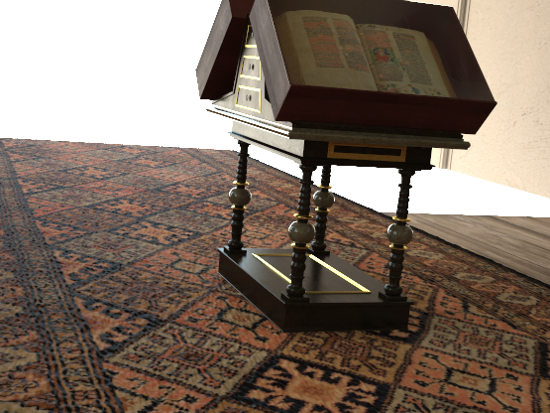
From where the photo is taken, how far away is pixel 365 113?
473 centimetres

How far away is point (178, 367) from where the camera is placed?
431 centimetres

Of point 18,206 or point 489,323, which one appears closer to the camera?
point 489,323

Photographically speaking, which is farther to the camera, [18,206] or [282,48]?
[18,206]

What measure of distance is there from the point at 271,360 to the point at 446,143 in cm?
157

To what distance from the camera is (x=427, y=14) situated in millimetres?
5199

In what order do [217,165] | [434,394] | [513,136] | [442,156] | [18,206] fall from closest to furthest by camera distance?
[434,394] → [18,206] → [217,165] → [513,136] → [442,156]

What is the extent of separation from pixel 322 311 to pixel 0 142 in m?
8.56

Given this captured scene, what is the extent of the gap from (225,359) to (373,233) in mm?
3945

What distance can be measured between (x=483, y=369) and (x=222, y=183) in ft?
20.4

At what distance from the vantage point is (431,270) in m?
6.92

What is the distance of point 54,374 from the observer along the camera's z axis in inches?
161

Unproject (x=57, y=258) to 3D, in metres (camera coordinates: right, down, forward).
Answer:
(-1.52, 0.36, 6.22)

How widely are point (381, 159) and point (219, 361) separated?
1477mm

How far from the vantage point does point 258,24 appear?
4.94 metres

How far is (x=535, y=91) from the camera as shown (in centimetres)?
1250

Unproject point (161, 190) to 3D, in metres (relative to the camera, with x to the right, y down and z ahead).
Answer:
(-1.24, -0.18, 9.58)

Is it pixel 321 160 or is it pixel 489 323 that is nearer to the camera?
pixel 321 160

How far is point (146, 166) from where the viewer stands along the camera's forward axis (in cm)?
1138

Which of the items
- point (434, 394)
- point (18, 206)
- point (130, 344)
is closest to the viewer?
point (434, 394)

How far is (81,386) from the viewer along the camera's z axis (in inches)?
156

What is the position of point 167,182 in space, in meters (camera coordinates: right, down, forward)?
(-1.24, -0.28, 10.20)

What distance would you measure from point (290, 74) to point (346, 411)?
1.70 metres
